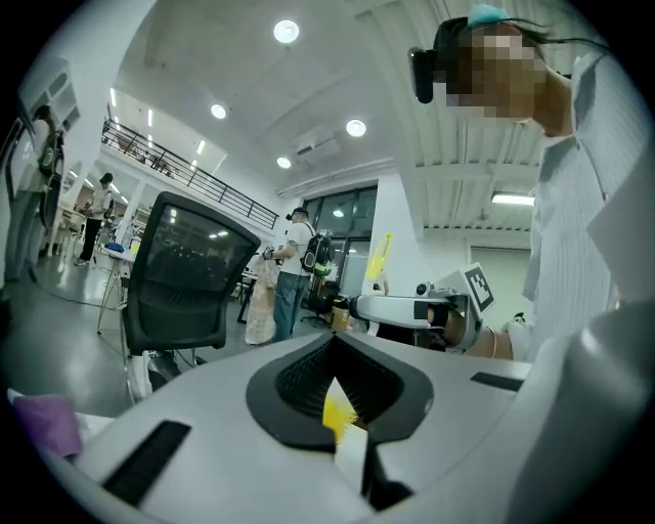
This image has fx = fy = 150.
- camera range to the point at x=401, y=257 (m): 3.35
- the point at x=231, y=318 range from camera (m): 2.07
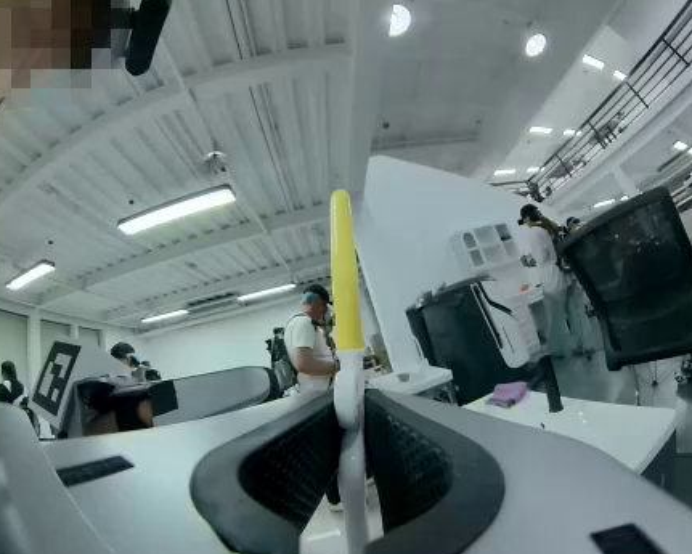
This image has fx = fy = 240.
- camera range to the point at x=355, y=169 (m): 2.18
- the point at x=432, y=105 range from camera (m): 4.48
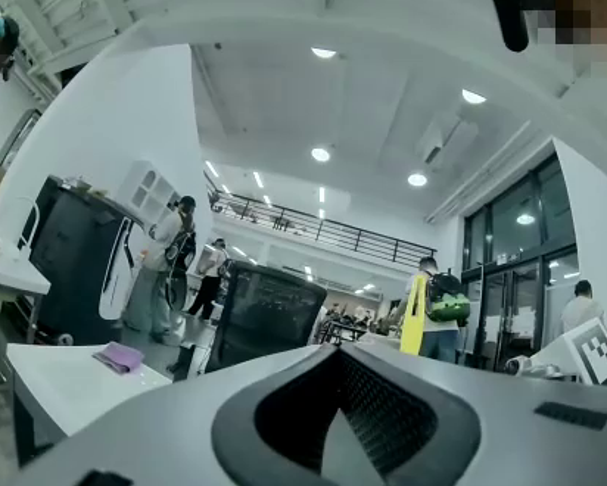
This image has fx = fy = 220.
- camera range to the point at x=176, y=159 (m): 3.21
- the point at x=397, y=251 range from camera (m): 6.14
